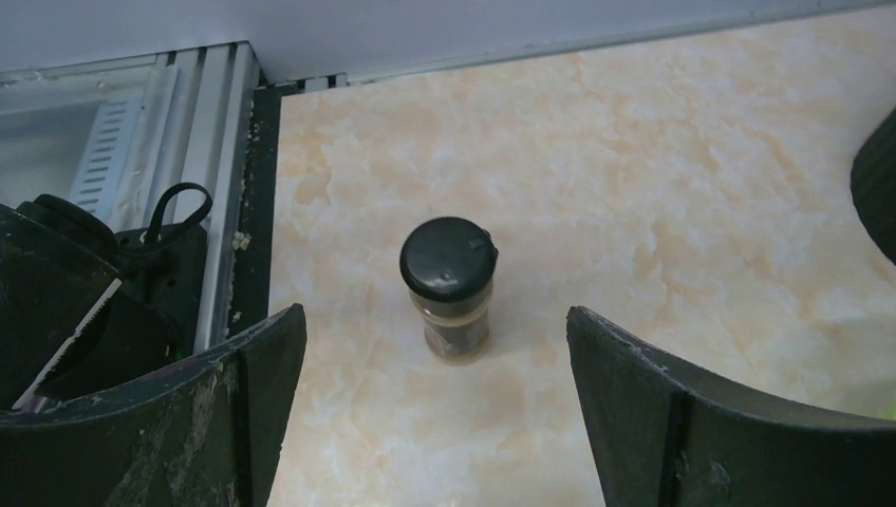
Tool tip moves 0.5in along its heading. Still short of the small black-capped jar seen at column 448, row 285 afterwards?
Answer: yep
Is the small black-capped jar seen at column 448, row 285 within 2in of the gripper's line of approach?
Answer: yep
